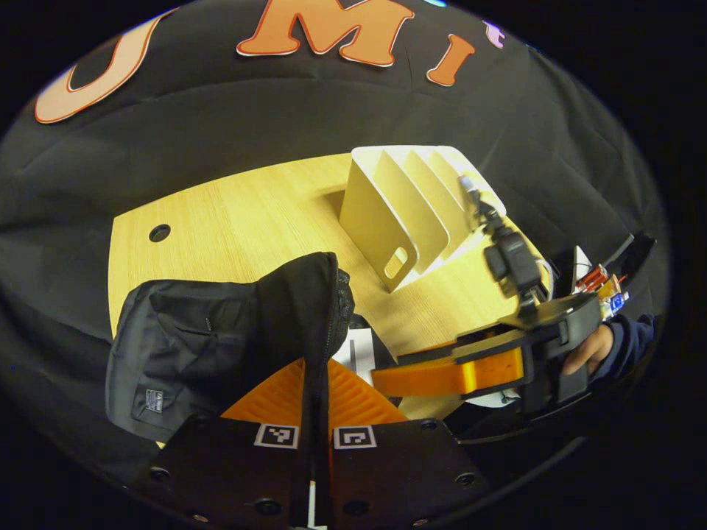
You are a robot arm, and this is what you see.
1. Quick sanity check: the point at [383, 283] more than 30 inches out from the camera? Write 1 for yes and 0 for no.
0
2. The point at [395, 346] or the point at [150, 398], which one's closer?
Of the point at [150, 398] and the point at [395, 346], the one in front from the camera's view is the point at [150, 398].
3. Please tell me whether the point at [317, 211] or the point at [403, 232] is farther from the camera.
Between the point at [317, 211] and the point at [403, 232], the greater distance from the camera belongs to the point at [317, 211].
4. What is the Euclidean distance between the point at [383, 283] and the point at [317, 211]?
A string stretched from the point at [383, 283] to the point at [317, 211] would measure 9.7 inches.
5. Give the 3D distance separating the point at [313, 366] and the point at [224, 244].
The point at [224, 244] lies at a distance from the point at [313, 366] of about 16.5 inches.
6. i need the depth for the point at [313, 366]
The point at [313, 366] lies at roughly 4.6 inches from the camera.
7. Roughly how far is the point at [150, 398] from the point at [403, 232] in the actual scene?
A string stretched from the point at [150, 398] to the point at [403, 232] would measure 18.4 inches.
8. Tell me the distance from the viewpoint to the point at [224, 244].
The distance between the lens and the point at [224, 244] is 17.2 inches.
